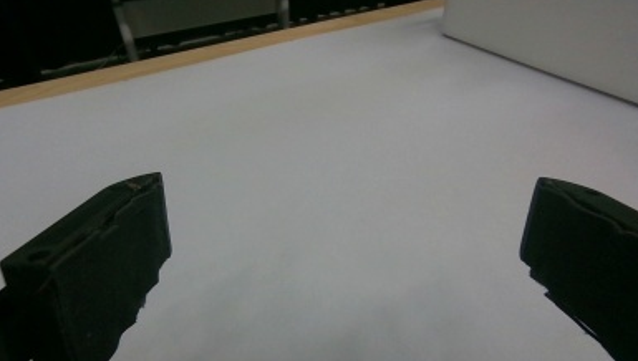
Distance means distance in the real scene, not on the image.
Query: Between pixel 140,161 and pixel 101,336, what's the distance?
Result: ~219 millimeters
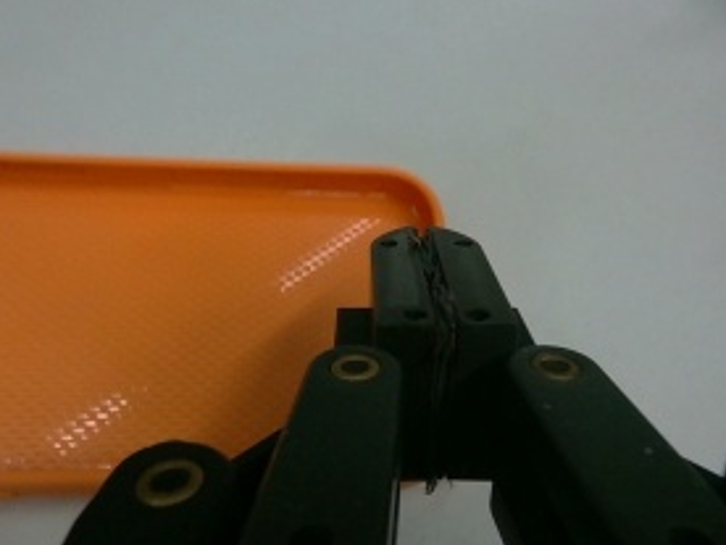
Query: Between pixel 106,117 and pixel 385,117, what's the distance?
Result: ~79 millimeters
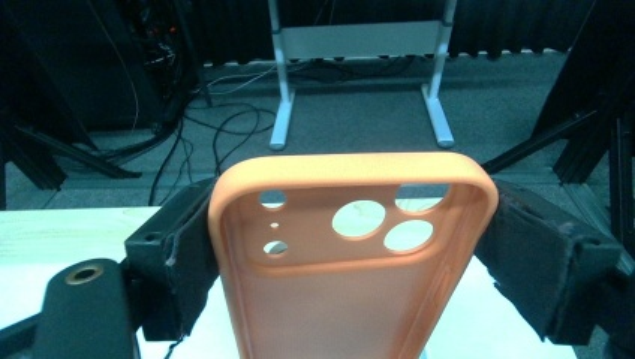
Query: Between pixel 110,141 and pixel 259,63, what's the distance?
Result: ~991 millimeters
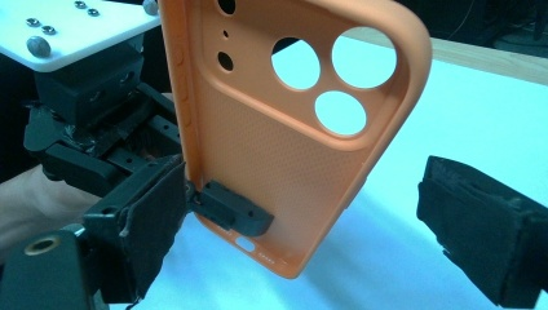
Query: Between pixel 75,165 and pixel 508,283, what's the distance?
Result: ~169 millimeters
